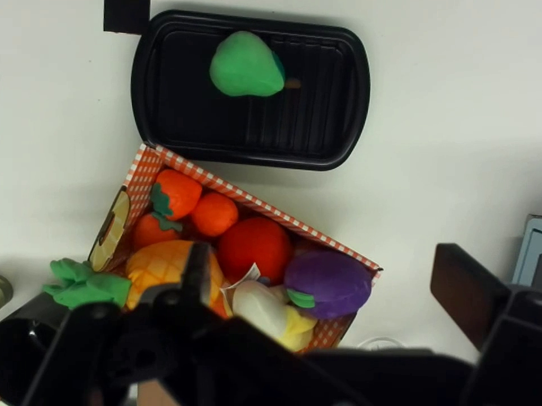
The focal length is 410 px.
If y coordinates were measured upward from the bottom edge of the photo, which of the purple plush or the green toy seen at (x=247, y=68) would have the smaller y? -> The purple plush
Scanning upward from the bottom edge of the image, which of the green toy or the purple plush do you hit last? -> The green toy
